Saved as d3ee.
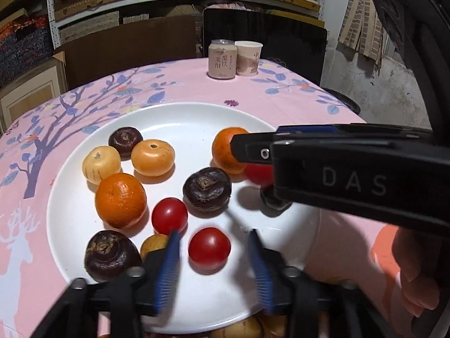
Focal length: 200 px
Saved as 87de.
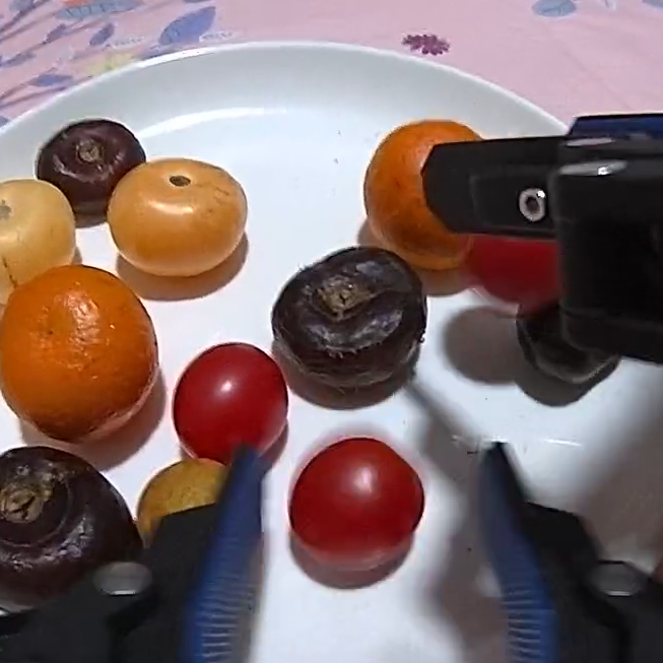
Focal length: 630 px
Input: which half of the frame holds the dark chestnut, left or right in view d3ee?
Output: left
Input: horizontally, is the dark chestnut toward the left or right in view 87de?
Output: left
